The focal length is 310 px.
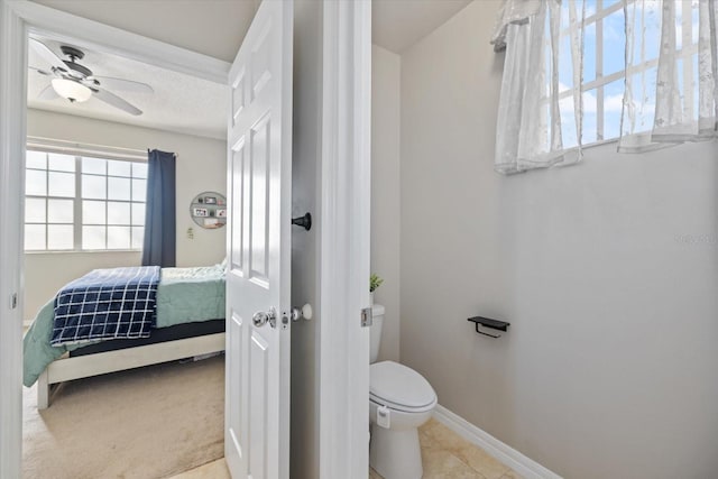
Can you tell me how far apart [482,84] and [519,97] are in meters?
0.30

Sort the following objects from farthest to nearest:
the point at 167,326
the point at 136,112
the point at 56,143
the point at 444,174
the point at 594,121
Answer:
1. the point at 56,143
2. the point at 136,112
3. the point at 167,326
4. the point at 444,174
5. the point at 594,121

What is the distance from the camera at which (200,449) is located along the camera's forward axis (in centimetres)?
169

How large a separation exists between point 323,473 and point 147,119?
478 centimetres

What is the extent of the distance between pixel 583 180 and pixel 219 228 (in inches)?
193

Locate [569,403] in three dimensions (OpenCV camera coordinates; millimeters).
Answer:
(911, 709, 1343)

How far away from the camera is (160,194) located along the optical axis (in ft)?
14.7

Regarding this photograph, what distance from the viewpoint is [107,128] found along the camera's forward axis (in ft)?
13.7

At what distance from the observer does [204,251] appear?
4906mm

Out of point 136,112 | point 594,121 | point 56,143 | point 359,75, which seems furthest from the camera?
point 56,143

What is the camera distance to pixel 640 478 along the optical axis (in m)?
1.15

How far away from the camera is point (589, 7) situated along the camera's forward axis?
1280mm

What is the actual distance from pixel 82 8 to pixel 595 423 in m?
2.74

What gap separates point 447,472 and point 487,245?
1.14 metres

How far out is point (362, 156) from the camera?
0.94 meters

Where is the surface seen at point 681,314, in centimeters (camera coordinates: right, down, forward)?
(112, 26, 107)

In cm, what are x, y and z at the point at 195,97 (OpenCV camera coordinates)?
(-181, -158, 343)

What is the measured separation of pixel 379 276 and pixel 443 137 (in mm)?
983

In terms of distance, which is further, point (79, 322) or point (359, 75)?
point (79, 322)

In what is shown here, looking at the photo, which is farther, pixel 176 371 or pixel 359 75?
pixel 176 371

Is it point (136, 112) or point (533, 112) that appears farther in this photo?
point (136, 112)

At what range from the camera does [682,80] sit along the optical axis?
1.01 metres

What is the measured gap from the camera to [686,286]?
1063mm
